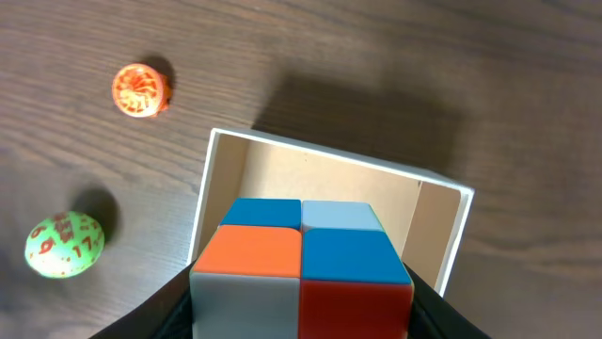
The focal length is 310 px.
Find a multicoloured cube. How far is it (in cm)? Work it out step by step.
Location: (299, 276)
Edge pixels: (193, 268), (404, 268)
Span in the image = 404 - 193 = 211 px
Real span ≈ 5.0 cm
Distance = focal length · real span / span in the image = 310 · 5.0 / 211 = 7.3 cm
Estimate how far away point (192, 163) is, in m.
0.331
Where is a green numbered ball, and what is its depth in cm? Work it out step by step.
Location: (66, 239)
Edge pixels: (50, 218), (78, 273)
Span in the image = √((78 - 50)² + (273 - 218)²) = 62 px
Real span ≈ 6.4 cm
Distance = focal length · real span / span in the image = 310 · 6.4 / 62 = 32.0 cm
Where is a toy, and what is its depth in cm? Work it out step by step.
Location: (141, 89)
Edge pixels: (114, 78), (167, 104)
Span in the image = √((167 - 114)² + (104 - 78)²) = 59 px
Real span ≈ 5.6 cm
Distance = focal length · real span / span in the image = 310 · 5.6 / 59 = 29.4 cm
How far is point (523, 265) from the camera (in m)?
0.303
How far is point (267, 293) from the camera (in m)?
0.069
